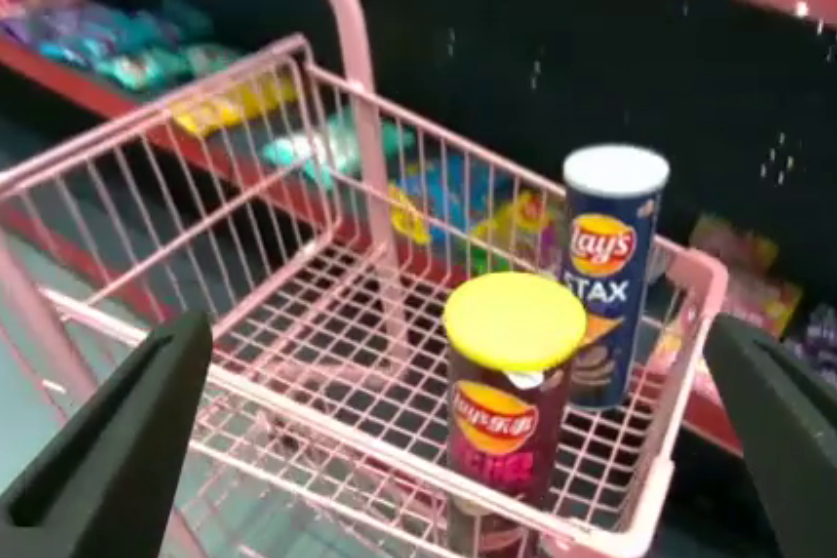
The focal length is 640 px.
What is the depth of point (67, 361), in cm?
41.7
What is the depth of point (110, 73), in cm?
109.7
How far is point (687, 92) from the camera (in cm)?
82.2
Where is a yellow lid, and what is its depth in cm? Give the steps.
Location: (514, 320)
Edges: (454, 290), (574, 351)
Apparent size = sqrt((574 - 454)**2 + (351 - 290)**2) = 135 px
Physical size ~ 7.0 cm
Depth = focal length * physical size / apparent size = 640 * 7.0 / 135 = 33.2 cm
